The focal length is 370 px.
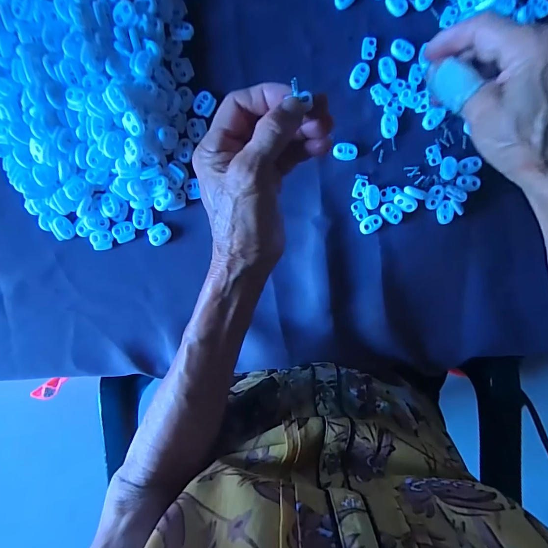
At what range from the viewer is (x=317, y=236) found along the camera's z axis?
1.180ft

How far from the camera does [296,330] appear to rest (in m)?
0.361

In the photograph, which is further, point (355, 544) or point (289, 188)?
point (289, 188)

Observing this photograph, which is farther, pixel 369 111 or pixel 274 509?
pixel 369 111

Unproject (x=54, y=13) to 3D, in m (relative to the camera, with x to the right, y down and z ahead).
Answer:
(-0.187, -0.218, 0.325)

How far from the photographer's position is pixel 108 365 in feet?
1.170

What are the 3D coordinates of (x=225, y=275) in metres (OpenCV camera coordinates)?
(-0.033, 0.003, 0.244)

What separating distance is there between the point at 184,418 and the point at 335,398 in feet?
0.455

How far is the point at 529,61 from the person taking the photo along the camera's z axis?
0.723 ft

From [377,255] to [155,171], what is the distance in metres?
0.226

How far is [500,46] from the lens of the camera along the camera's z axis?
230 mm

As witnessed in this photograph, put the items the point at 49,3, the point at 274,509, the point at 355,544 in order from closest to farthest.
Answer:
the point at 355,544 → the point at 274,509 → the point at 49,3

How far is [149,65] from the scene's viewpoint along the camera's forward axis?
1.101ft

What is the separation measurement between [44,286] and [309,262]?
26.2cm

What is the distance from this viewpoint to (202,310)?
254mm

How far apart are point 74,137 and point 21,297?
0.538ft

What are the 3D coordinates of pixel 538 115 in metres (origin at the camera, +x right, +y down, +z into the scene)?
(0.152, -0.090, 0.225)

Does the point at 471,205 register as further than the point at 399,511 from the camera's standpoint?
Yes

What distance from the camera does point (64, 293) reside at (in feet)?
1.178

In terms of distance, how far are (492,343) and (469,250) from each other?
9.7 centimetres

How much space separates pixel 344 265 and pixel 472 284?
0.132 m

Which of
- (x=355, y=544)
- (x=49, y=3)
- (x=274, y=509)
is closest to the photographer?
(x=355, y=544)

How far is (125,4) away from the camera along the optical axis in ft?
1.073
